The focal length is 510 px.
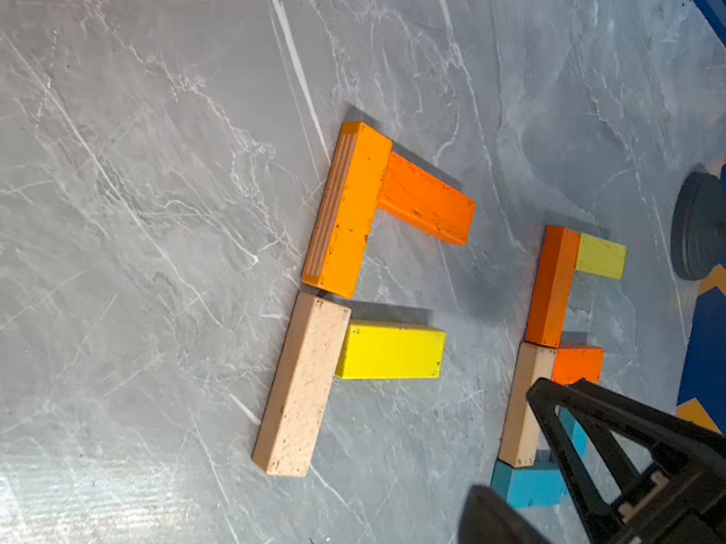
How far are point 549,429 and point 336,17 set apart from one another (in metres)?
0.242

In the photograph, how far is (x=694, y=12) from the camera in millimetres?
636

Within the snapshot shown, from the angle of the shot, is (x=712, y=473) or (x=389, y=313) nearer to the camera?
(x=712, y=473)

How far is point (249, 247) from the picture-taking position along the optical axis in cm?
25.5

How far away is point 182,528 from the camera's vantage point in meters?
0.250

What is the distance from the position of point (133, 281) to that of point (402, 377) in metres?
0.183

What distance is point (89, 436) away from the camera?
207mm

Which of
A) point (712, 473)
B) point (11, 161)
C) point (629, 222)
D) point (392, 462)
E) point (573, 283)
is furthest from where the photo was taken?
point (629, 222)

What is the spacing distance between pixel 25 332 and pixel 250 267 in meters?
0.110

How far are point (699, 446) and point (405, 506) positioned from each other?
169 millimetres

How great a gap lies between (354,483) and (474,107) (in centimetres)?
24.5

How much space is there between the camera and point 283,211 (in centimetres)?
26.7

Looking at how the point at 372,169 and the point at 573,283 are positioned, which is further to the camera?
the point at 573,283

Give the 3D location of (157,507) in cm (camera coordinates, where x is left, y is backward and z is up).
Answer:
(9.8, -23.8, -10.6)

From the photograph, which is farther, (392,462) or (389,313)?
(392,462)

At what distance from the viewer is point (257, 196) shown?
254 mm

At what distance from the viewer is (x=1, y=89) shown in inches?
6.28

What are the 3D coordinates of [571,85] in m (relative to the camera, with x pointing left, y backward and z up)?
(-0.161, -0.468, 0.144)

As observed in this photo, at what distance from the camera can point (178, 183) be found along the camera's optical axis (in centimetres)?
22.0

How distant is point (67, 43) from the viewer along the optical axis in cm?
17.4

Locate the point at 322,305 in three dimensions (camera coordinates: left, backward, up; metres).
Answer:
(0.024, -0.278, -0.016)

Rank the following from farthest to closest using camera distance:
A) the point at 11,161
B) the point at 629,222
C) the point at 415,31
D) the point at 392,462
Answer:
the point at 629,222 → the point at 392,462 → the point at 415,31 → the point at 11,161

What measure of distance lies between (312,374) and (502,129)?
0.230m
